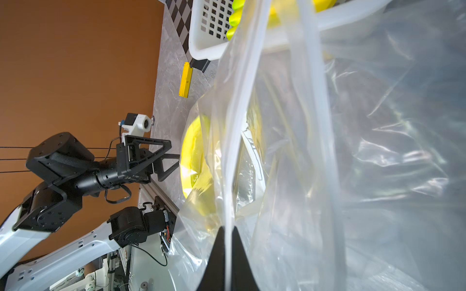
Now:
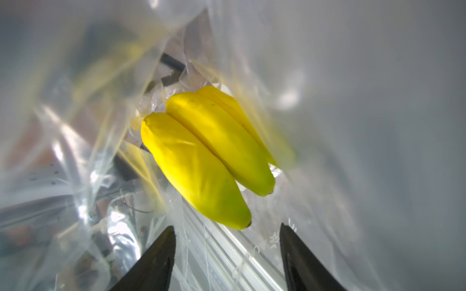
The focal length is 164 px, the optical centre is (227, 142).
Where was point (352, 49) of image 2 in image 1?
[298, 188]
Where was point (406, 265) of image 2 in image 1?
out of view
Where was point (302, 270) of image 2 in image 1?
on the gripper
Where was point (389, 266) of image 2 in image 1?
out of view
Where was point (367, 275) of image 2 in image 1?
out of view
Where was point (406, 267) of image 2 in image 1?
out of view
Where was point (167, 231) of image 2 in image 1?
on the gripper
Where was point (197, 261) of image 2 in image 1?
out of view
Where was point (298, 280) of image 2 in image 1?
on the gripper
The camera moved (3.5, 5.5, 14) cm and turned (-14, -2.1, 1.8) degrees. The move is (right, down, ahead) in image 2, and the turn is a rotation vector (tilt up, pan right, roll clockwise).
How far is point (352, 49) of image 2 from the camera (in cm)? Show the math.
Match in image 1: (298, 188)
Lens distortion: small, but non-square pixels can throw off triangulation
Depth by eye: about 10.1 cm
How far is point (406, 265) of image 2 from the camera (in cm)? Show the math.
Match in image 1: out of view, so can't triangulate
Depth by eye: about 9.7 cm
